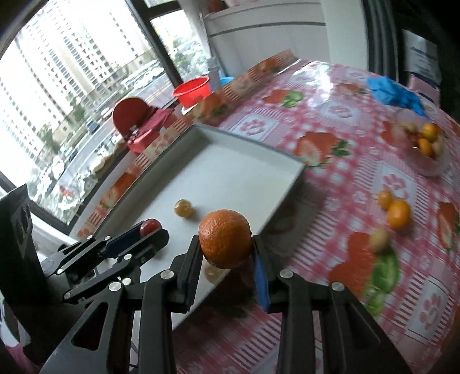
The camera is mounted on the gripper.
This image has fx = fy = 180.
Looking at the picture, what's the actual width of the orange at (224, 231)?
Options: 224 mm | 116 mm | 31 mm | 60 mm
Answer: 31 mm
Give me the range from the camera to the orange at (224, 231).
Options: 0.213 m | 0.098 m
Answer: 0.098 m
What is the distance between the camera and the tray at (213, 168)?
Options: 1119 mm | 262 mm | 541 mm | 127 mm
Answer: 262 mm
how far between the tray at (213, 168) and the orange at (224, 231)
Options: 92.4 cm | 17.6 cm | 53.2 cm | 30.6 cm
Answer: 17.6 cm
